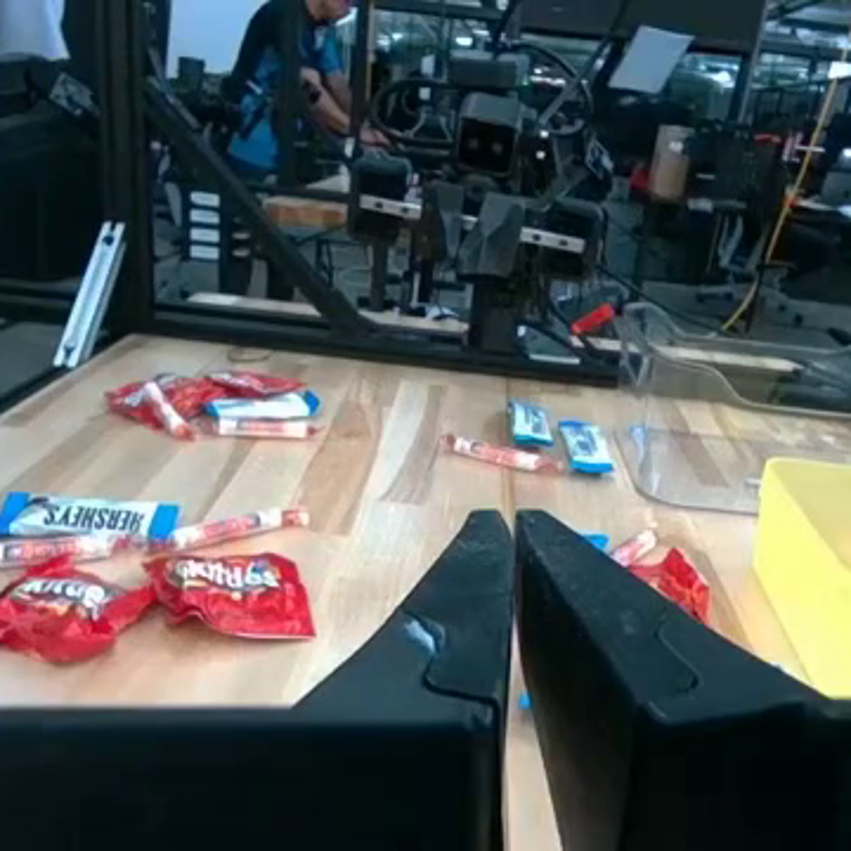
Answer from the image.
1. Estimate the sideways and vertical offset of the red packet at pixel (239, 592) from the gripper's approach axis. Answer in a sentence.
To line the gripper up with the red packet at pixel (239, 592) in its own frame, it should move 4.5in left and 6.0in down.
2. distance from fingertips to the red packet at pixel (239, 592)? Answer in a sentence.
The fingertips are 11.6in from the red packet at pixel (239, 592).
